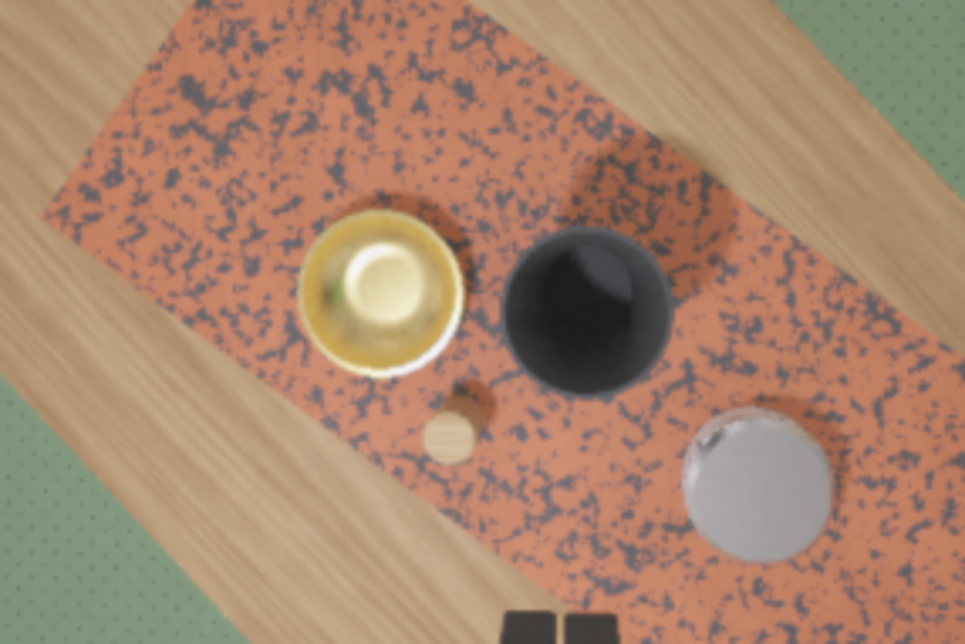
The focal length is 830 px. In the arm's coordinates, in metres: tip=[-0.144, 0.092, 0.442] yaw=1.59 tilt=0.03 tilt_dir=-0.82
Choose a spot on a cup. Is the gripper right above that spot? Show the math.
Cup: pixel (585, 311)
Spot straight below the gripper: (582, 319)
Error right in the picture: about 0.002 m
Error up in the picture: about 0.005 m
Picture right, in the arm's axes = (cos(yaw), sin(yaw)) = (cos(1.59), sin(1.59)) = (-0.019, 1.000)
Picture up, in the arm's axes = (-sin(yaw), cos(yaw)) = (-1.000, -0.019)
Move = error right * picture right + error up * picture up = 0.002 * (-0.019, 1.000) + 0.005 * (-1.000, -0.019) = (-0.005, 0.002) m
Target = tip + move = (-0.144, 0.092) + (-0.005, 0.002) = (-0.149, 0.094) m
Length of the move = sqrt((-0.005)^2 + 0.002^2) = 0.005 m
Lined up (within 0.02 m)? 0.005 < 0.02, so yes
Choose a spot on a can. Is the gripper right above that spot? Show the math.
Can: pixel (757, 487)
Spot straight below the gripper: (582, 319)
Error right in the picture: about 0.101 m
Error up in the picture: about -0.087 m
Picture right, in the arm's axes = (cos(yaw), sin(yaw)) = (cos(1.59), sin(1.59)) = (-0.019, 1.000)
Picture up, in the arm's axes = (-sin(yaw), cos(yaw)) = (-1.000, -0.019)
Move = error right * picture right + error up * picture up = 0.101 * (-0.019, 1.000) + (-0.087) * (-1.000, -0.019) = (0.085, 0.103) m
Target = tip + move = (-0.144, 0.092) + (0.085, 0.103) = (-0.059, 0.195) m
Length of the move = sqrt(0.085^2 + 0.103^2) = 0.134 m
Lined up (within 0.02 m)? 0.134 >= 0.02, so no
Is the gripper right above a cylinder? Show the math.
Cylinder: pixel (453, 429)
Spot straight below the gripper: (582, 319)
Error right in the picture: about -0.071 m
Error up in the picture: about -0.059 m
Picture right, in the arm's axes = (cos(yaw), sin(yaw)) = (cos(1.59), sin(1.59)) = (-0.019, 1.000)
Picture up, in the arm's axes = (-sin(yaw), cos(yaw)) = (-1.000, -0.019)
Move = error right * picture right + error up * picture up = -0.071 * (-0.019, 1.000) + (-0.059) * (-1.000, -0.019) = (0.060, -0.070) m
Target = tip + move = (-0.144, 0.092) + (0.060, -0.070) = (-0.084, 0.022) m
Length of the move = sqrt(0.060^2 + (-0.070)^2) = 0.092 m
Lined up (within 0.02 m)? 0.092 >= 0.02, so no
